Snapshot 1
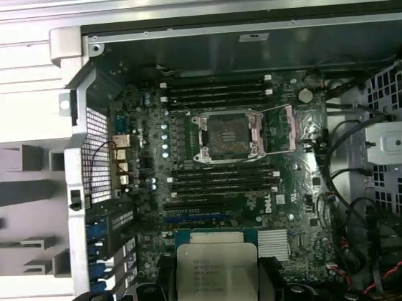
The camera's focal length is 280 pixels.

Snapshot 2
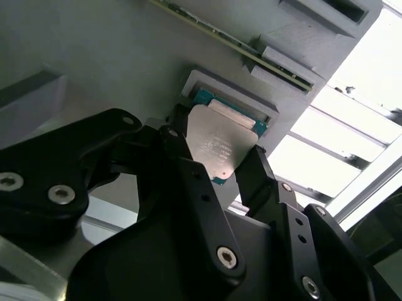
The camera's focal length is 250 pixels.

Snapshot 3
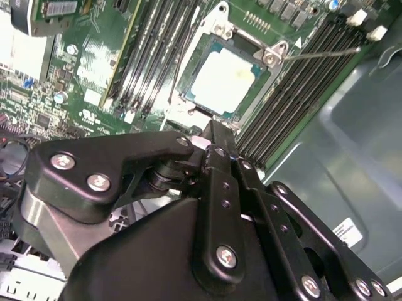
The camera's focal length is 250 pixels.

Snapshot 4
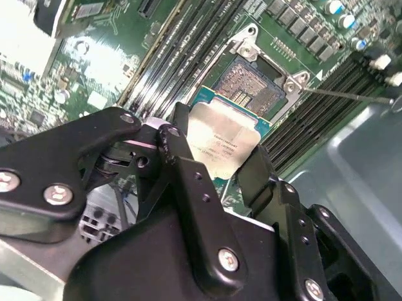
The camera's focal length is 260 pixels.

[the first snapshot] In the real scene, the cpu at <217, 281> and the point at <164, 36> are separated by 0.224m, point to point.
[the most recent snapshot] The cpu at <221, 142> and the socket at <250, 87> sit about 0.079m from each other.
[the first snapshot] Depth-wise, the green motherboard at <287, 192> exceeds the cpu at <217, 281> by 0.262m.
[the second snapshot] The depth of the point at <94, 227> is 0.234m.
